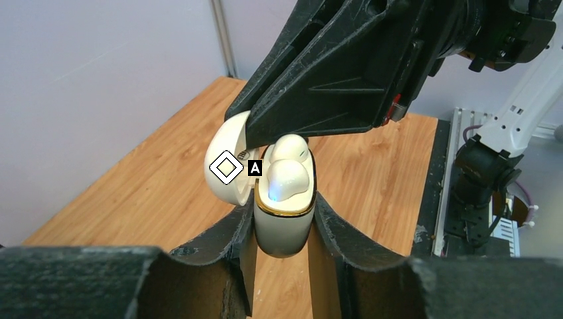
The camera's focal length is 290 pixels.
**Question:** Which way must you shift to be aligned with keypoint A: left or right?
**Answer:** Left.

